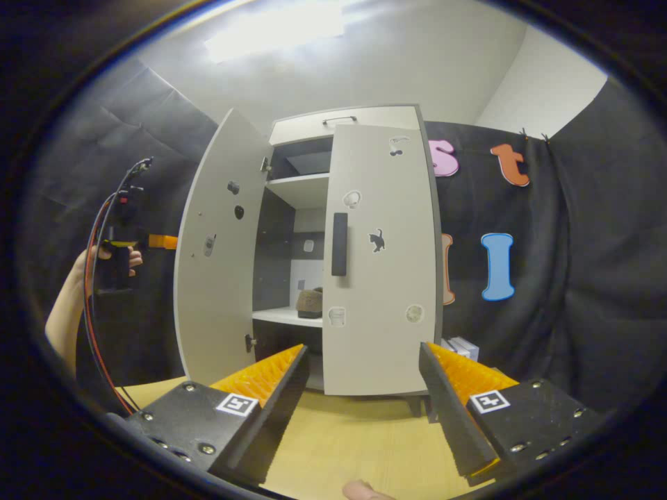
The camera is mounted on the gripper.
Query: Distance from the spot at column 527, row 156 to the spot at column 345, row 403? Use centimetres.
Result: 143.9
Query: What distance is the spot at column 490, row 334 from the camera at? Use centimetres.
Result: 68.5
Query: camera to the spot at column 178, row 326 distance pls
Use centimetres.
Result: 31.7
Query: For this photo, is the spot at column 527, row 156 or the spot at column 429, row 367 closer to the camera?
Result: spot at column 429, row 367
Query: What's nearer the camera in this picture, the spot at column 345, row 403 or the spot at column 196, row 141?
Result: spot at column 345, row 403
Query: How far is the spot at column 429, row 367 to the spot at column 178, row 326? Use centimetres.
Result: 41.3
